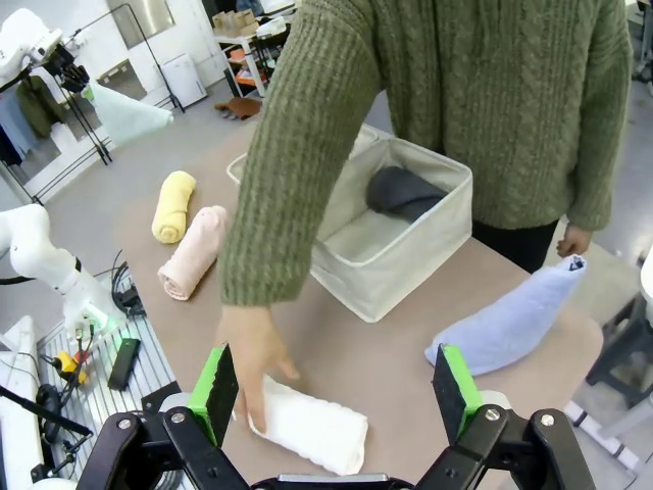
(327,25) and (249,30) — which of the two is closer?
(327,25)

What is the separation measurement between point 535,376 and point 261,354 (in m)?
0.405

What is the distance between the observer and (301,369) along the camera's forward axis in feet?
1.935

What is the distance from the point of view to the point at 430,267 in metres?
0.629

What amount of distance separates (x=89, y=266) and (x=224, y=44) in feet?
9.148

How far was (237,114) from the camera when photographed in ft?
10.743

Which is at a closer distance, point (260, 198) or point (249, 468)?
point (260, 198)

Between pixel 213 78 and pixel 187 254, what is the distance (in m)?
4.289

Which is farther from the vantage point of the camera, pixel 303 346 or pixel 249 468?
pixel 303 346

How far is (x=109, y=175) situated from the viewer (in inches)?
132.86

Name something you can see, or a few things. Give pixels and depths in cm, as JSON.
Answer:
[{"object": "white towel", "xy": [310, 429], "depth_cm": 45.3}, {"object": "grey towel", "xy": [399, 193], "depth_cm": 69.5}]

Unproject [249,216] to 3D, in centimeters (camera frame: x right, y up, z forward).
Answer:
(-9.3, 4.4, 43.8)

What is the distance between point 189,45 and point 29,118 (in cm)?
208.1

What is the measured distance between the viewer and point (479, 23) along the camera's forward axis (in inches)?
15.86

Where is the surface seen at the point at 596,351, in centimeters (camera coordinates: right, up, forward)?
(43.4, -15.8, 47.0)

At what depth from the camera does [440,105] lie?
569 mm

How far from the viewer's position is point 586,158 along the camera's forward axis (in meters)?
0.480

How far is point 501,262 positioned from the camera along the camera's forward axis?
62.2cm
